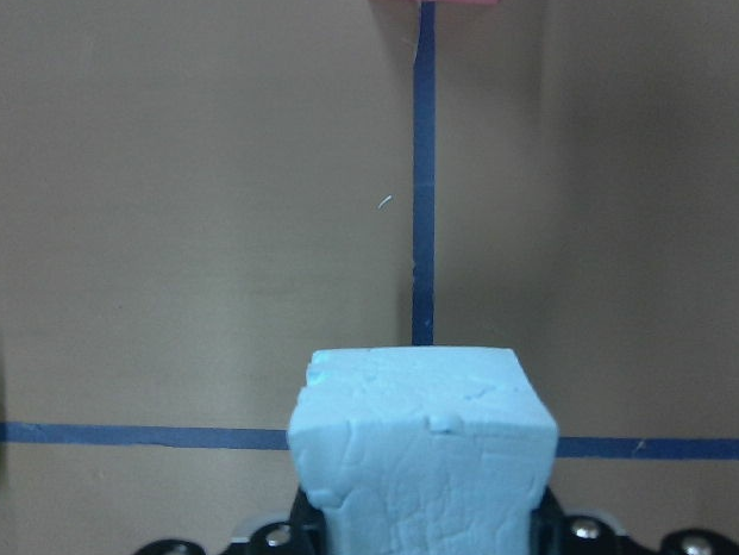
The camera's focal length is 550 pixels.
Query: Can you tell how far the surface at x=208, y=379 is from the camera (inches)?
Result: about 10.5 inches
Query: Camera-to-surface at x=661, y=149 range (inches)?
Result: about 9.7 inches
Query: between the surface at x=315, y=530 and the surface at x=129, y=507 which is further from camera
Result: the surface at x=129, y=507
Query: how far away is the surface at x=118, y=154 from the camera in this shot
Answer in inches.
Result: about 10.4 inches
Query: What's the as-the-crow-flies distance from the surface at x=129, y=507 to the surface at x=661, y=149 (inches)?
Result: about 12.0 inches
Query: what depth is the surface at x=404, y=338 at
Answer in inches.
Result: about 10.2 inches
